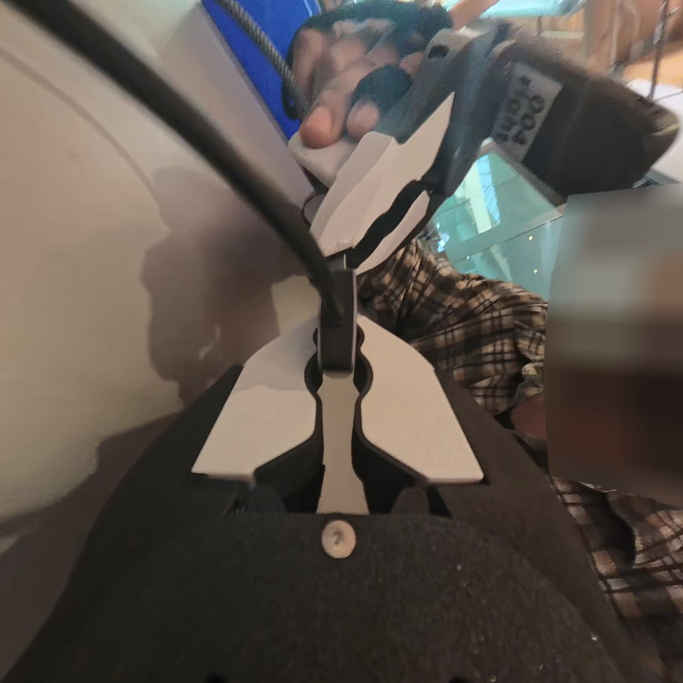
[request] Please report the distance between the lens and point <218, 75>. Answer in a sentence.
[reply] Point <218, 75> sits about 0.303 m away.
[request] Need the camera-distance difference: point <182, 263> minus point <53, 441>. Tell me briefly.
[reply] Around 0.077 m deeper.
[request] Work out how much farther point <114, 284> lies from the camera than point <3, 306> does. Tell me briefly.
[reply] Something like 0.037 m.
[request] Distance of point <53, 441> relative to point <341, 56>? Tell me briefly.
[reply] Best guess: 0.205 m.
